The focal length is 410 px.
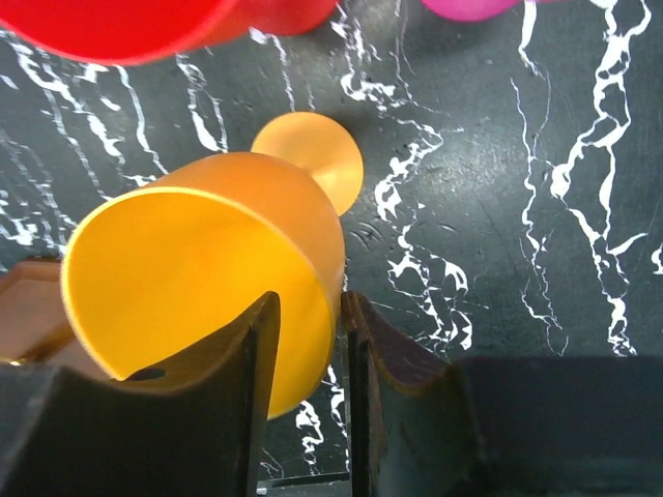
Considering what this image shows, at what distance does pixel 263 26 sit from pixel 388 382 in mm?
228

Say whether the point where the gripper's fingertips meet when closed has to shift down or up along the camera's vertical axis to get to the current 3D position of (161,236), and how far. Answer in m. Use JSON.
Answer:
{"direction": "up", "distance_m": 0.023}

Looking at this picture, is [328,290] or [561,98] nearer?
[328,290]

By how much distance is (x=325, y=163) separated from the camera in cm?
26.0

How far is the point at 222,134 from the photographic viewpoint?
26.2cm

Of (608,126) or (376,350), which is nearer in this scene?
(376,350)

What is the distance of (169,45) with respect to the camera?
0.09m

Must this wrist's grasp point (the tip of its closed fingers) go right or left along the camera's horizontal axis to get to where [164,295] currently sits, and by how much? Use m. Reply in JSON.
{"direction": "left", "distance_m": 0.057}

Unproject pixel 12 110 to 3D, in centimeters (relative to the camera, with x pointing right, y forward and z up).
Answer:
(-21.6, 27.2, 9.6)

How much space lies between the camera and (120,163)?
0.918ft

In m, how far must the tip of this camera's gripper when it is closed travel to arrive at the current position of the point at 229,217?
0.06

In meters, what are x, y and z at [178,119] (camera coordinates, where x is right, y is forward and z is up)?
(-0.099, 0.261, 0.086)

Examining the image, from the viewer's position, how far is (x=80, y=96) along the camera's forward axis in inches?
10.32

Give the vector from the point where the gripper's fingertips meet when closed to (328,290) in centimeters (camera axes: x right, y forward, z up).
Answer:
(0.7, -2.9, 0.6)

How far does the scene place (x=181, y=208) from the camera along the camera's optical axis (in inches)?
6.04

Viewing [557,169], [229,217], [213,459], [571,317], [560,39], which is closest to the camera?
[213,459]

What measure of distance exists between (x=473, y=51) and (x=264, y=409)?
0.21 metres

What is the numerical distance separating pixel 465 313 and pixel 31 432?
0.30m

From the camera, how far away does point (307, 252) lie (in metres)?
0.11

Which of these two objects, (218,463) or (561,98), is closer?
(218,463)

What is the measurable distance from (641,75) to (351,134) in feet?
0.53

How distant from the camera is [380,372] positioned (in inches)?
2.85

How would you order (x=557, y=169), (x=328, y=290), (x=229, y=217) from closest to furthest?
(x=328, y=290), (x=229, y=217), (x=557, y=169)

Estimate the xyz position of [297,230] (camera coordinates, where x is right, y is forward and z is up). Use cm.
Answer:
(-1.0, 11.5, 0.6)

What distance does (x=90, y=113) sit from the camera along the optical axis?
266 mm

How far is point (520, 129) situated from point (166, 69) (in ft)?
0.71

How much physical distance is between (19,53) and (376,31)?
8.82 inches
